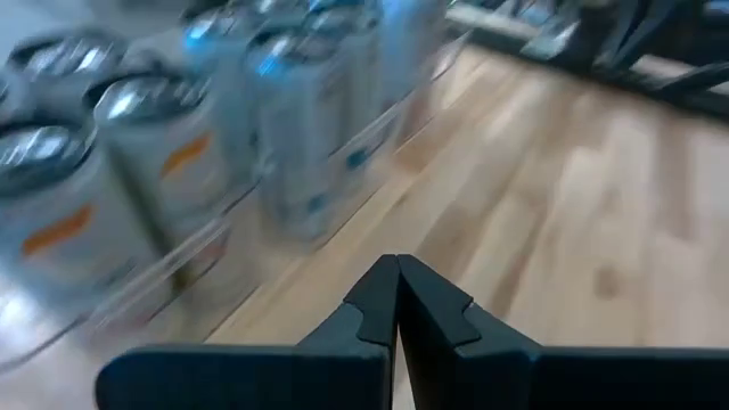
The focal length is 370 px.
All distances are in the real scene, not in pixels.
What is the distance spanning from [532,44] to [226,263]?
61.6cm

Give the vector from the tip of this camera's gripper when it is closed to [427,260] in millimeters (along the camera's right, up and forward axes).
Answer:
(41, -24, 201)

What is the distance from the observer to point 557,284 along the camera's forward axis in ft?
0.994

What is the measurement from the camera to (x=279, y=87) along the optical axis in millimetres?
224

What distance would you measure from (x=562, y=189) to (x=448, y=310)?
0.371m

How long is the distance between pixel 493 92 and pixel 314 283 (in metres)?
0.389

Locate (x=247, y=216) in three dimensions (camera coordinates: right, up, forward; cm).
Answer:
(-8.1, -0.6, 24.9)

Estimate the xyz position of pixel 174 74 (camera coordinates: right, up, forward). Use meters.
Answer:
(-0.111, 0.078, 0.212)

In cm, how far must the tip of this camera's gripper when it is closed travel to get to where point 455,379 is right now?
5.1

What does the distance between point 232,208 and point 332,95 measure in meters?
0.098

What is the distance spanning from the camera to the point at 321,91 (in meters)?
0.230

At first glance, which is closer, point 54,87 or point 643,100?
point 54,87

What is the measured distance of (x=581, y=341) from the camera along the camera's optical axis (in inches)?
10.63

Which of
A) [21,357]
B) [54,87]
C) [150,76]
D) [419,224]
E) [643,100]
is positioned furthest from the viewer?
[643,100]

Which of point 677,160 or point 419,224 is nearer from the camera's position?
point 419,224

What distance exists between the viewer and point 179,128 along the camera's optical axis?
6.96 inches

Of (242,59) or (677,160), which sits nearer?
(242,59)

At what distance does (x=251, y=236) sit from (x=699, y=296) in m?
0.366

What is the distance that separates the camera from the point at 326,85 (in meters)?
0.234

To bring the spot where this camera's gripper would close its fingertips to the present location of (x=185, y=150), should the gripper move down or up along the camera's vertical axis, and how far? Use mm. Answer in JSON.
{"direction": "up", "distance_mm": 47}

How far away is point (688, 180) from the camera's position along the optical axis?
414 millimetres

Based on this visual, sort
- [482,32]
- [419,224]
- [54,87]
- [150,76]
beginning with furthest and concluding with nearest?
1. [482,32]
2. [419,224]
3. [150,76]
4. [54,87]

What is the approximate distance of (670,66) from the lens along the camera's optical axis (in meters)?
0.570

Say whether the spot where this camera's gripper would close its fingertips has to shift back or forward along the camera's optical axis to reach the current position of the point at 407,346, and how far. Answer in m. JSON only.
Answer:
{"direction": "back", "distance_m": 0.019}

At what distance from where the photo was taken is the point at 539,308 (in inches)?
11.27

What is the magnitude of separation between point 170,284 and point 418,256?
0.187 metres

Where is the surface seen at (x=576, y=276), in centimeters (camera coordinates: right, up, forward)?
(17.7, -5.7, 31.0)
